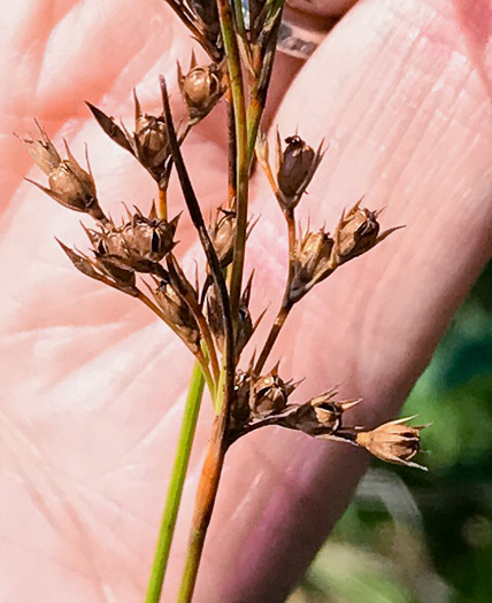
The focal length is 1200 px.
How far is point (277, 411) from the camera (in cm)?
10.1
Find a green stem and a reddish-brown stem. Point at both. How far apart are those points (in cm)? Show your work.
Green stem: at (175, 486), depth ≈ 11.0 cm
Reddish-brown stem: at (286, 301), depth ≈ 10.3 cm
Difference across the image ≈ 2.0 cm
Depth difference = 11.0 - 10.3 = 0.7 cm
Total distance = √(difference across the image² + depth difference²) = √(2.0² + 0.7²) = 2.1 cm
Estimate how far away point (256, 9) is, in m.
0.10
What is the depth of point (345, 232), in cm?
10.1
